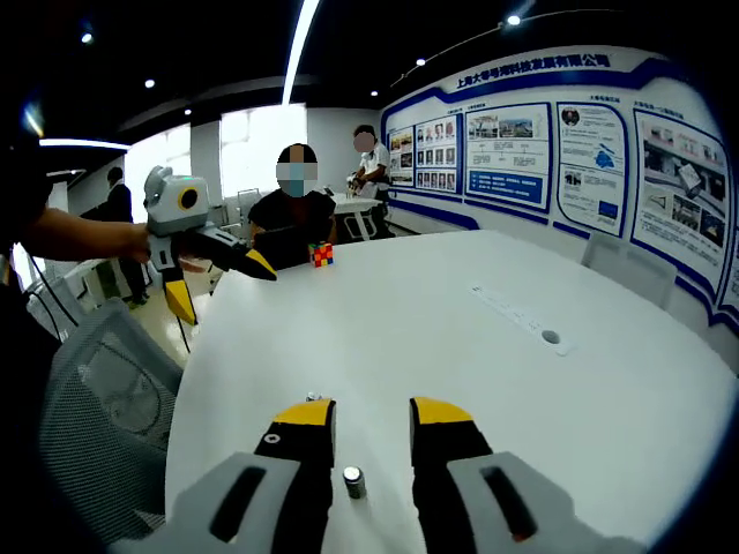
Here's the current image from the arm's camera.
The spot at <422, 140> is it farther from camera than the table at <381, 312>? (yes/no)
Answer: yes
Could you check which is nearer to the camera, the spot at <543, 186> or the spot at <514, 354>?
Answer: Should be the spot at <514, 354>.
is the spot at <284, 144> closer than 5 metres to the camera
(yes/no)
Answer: yes
